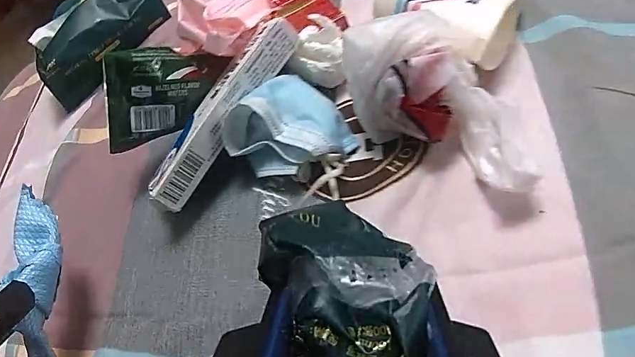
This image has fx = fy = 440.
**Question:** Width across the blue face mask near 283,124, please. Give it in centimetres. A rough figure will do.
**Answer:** 6

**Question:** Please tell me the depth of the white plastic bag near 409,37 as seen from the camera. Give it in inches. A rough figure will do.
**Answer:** 8

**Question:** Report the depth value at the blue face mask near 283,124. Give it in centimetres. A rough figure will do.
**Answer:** 25

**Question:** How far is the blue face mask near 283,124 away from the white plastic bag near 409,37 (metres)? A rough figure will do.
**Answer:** 0.09

